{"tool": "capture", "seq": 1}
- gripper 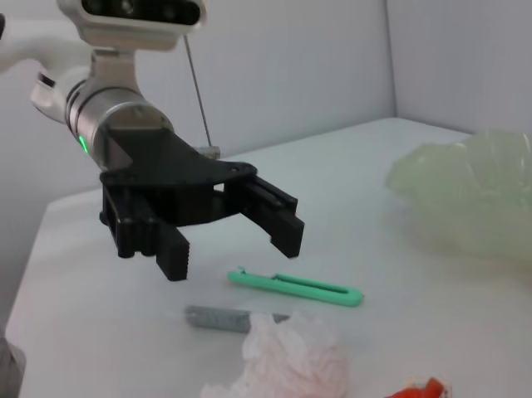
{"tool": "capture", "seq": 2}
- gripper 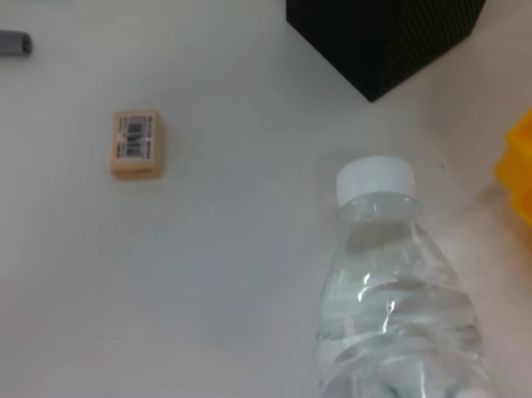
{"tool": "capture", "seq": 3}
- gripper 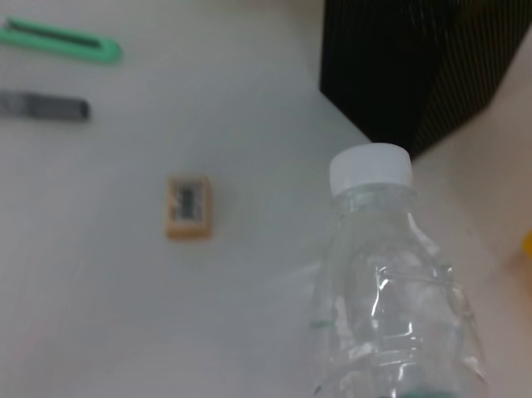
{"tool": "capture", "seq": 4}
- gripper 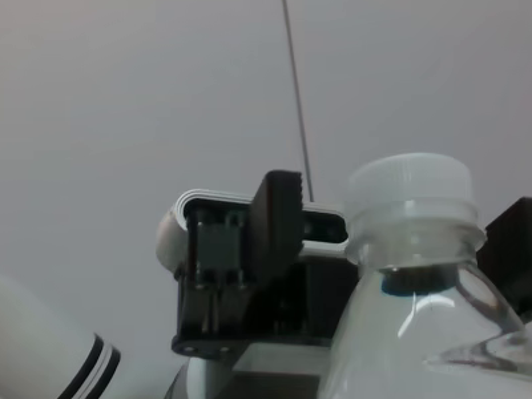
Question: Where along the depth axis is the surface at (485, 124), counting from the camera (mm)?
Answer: Roughly 821 mm.

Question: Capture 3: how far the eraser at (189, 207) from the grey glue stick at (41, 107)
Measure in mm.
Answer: Roughly 111 mm.

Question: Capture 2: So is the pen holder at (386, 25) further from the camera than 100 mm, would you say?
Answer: Yes.

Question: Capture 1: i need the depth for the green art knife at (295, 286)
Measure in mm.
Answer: Roughly 392 mm.

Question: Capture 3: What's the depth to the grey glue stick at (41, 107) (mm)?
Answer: Roughly 293 mm.

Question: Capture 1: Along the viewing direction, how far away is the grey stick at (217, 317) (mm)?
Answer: Roughly 363 mm.

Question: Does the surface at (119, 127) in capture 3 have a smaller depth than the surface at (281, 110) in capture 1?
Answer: Yes.

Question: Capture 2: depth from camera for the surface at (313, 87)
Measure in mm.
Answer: Roughly 275 mm.

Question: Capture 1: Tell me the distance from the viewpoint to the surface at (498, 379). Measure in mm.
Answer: Roughly 279 mm.

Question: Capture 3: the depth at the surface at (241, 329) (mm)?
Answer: Roughly 243 mm.

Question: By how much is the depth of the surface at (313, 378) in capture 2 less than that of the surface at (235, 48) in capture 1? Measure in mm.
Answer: 598 mm.

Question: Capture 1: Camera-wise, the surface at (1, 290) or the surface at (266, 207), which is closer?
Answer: The surface at (266, 207).

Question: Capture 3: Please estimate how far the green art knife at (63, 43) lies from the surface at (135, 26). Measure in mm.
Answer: Roughly 46 mm.

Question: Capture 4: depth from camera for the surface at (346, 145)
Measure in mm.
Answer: Roughly 812 mm.

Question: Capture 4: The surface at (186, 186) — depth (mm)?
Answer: Roughly 801 mm.

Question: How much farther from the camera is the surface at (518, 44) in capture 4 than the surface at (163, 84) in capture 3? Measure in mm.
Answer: 507 mm.

